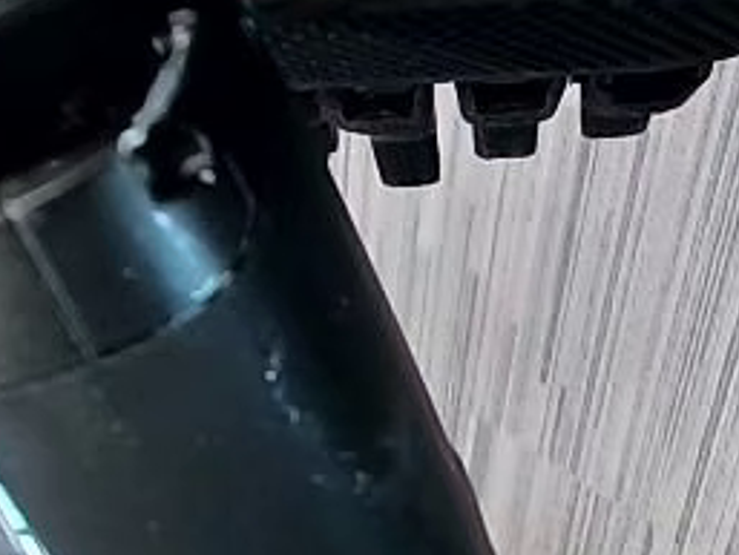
point x=314, y=70 observed depth = 0.07 meters
point x=274, y=323 observed depth = 0.07 meters
point x=455, y=228 observed depth = 1.11 meters
point x=41, y=7 observed depth = 0.06 meters
